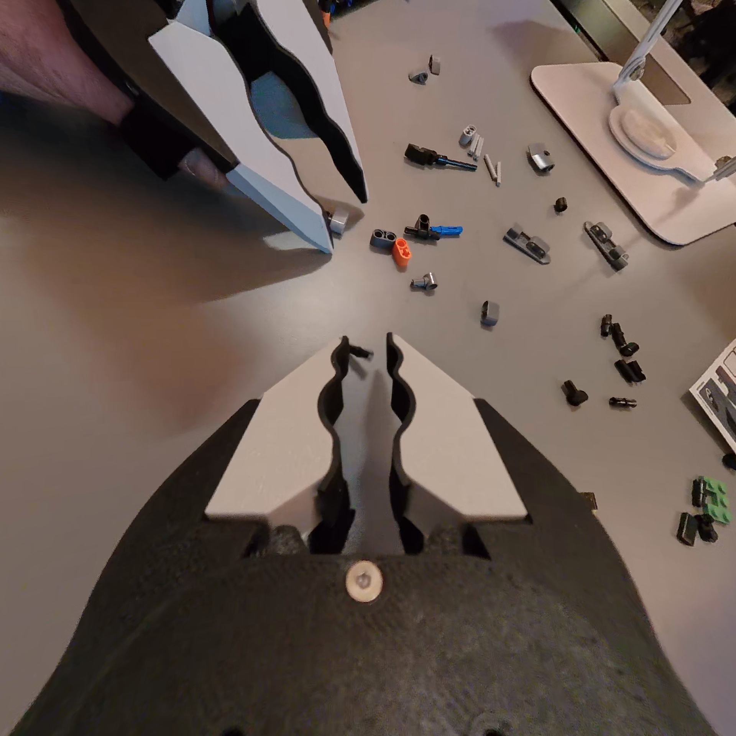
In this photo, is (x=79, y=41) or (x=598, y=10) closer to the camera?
(x=79, y=41)

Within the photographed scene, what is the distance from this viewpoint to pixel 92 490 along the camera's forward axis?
0.400 ft

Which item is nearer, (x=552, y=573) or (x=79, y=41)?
(x=552, y=573)

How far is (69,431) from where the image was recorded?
4.99 inches

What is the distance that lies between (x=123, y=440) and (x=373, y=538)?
11.6cm

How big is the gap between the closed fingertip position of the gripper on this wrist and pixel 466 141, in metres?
0.205

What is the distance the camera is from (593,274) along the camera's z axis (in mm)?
233

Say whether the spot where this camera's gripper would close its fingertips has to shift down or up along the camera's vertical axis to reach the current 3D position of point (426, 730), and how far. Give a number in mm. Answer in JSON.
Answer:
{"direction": "down", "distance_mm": 58}

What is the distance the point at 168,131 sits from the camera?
128 mm

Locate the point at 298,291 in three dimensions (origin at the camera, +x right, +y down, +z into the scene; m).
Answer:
(-0.039, -0.043, 0.172)

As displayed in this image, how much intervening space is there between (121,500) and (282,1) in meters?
0.216

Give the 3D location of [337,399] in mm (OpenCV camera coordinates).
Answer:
(-10, 11, 106)

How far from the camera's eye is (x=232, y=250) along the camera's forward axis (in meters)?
0.171

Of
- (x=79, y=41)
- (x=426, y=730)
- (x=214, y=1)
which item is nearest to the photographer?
(x=426, y=730)

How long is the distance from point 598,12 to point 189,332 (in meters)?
0.644

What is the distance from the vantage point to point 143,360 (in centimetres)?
14.2

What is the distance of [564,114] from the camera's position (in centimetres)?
29.2

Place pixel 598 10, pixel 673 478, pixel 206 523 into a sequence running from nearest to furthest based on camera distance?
1. pixel 206 523
2. pixel 673 478
3. pixel 598 10

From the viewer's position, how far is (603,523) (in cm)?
16.7

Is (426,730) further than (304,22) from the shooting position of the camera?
No

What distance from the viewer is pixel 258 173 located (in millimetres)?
135

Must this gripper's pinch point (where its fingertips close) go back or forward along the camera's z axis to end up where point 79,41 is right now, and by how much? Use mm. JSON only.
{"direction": "back", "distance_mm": 54}

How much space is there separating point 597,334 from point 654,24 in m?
0.308

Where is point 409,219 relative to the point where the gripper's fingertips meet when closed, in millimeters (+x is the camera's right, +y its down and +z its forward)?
(28, -86, 57)

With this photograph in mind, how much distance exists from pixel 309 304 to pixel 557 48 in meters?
0.436

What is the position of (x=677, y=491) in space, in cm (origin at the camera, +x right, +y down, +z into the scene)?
(18.5, 7.4, 18.4)

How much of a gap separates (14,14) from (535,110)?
1.167 ft
